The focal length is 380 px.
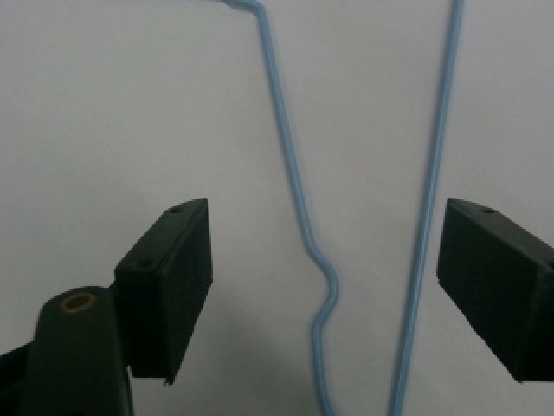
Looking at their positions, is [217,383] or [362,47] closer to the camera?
[217,383]

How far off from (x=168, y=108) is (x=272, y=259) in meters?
0.093

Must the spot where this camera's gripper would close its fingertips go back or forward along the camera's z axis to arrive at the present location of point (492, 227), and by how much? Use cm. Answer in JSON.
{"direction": "back", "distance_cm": 2.8}

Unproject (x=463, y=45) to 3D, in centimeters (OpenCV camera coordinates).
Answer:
(9.4, -8.2, 18.6)

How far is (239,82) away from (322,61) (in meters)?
0.044

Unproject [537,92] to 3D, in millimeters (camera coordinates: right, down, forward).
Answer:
(127, -56, 178)

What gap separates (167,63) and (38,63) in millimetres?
71

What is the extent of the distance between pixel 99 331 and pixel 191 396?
124mm

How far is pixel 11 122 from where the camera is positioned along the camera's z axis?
0.201m

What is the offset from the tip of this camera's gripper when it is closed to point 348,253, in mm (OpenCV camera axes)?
(20, 15, 61)

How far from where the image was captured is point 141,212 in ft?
0.609

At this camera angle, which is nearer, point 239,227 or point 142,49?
point 239,227

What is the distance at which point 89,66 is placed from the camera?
0.202 meters

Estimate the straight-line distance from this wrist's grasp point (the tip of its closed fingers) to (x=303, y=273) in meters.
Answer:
0.065

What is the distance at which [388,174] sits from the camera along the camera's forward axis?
177mm

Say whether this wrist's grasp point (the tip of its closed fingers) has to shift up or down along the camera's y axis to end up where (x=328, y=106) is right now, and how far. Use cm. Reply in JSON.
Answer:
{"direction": "up", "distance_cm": 5.7}

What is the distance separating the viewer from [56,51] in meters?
0.206

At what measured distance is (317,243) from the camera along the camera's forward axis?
6.89 inches

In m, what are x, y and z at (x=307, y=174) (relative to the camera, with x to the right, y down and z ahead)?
(0.015, -0.016, 0.181)

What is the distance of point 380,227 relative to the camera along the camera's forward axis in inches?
6.82

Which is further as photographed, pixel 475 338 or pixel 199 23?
pixel 199 23

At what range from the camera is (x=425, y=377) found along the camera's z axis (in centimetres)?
16.0

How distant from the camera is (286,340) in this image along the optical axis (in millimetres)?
168

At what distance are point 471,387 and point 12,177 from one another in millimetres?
239

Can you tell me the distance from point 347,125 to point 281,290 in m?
0.085
